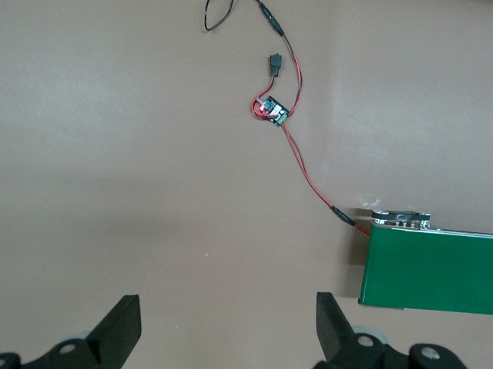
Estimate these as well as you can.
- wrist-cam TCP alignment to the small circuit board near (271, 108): right 5.1 centimeters, up 17.5 centimeters
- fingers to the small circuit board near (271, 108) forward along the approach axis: 40.3 centimeters
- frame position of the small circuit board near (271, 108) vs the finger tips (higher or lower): higher
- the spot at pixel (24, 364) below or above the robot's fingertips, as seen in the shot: below
